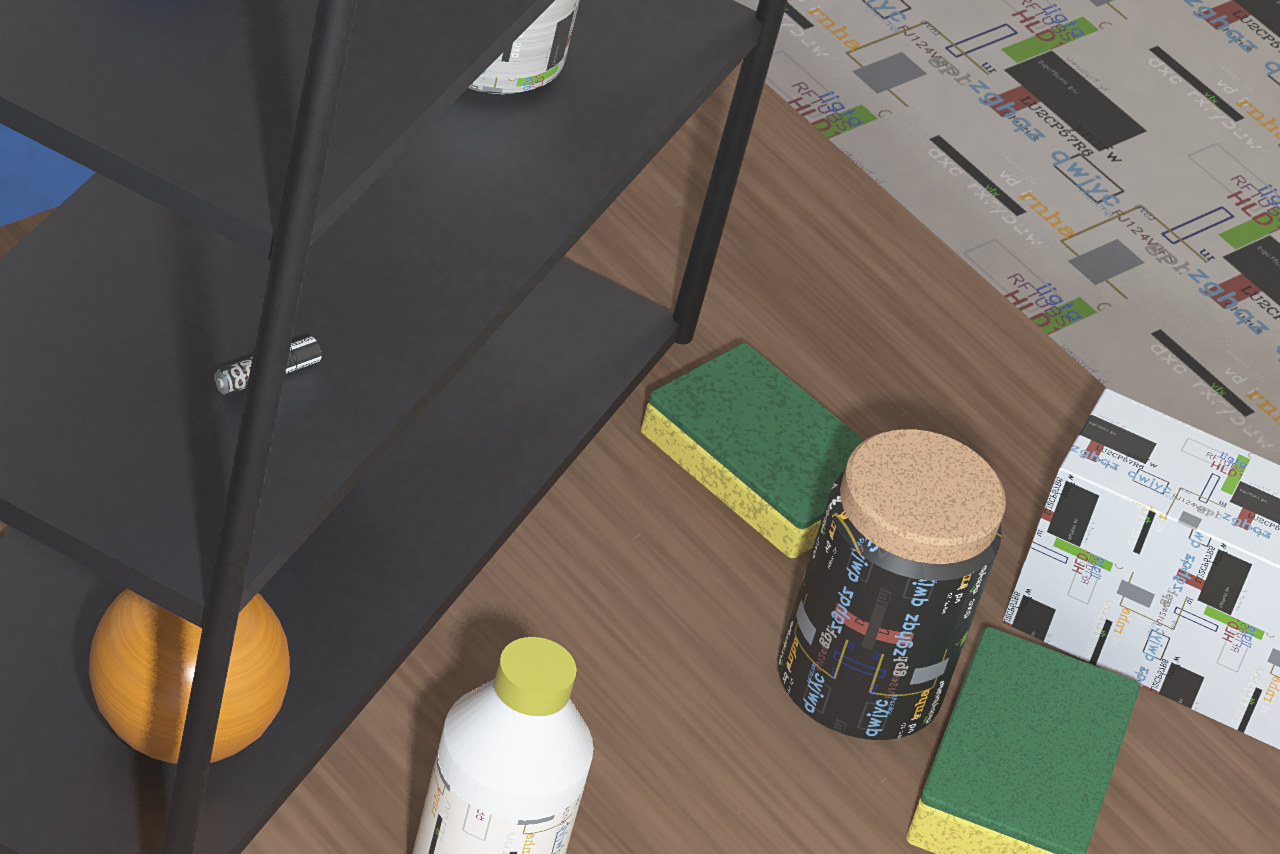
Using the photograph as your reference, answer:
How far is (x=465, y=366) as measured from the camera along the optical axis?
194.2 centimetres

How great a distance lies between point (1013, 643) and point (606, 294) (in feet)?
0.923

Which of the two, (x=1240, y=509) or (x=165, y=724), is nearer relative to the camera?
(x=165, y=724)

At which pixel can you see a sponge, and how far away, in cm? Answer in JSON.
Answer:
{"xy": [754, 443], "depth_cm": 192.1}

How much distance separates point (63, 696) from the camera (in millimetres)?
1746

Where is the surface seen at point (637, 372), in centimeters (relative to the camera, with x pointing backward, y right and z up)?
(-196.2, -0.1, 2.5)

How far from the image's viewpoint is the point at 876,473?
177.2 cm

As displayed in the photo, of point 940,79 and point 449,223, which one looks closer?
point 449,223

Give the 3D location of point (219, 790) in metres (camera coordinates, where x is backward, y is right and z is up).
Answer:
(-1.726, -0.172, -0.149)

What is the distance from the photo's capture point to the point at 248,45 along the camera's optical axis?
4.902 feet

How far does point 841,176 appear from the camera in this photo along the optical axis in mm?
2117

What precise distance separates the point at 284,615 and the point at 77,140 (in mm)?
407

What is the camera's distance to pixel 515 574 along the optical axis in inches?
73.48

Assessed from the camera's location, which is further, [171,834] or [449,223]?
[449,223]

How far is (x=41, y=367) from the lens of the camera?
162.0 centimetres

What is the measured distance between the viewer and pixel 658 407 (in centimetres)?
193.1

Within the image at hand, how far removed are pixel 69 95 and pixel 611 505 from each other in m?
0.514

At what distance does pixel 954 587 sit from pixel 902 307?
1.018 feet
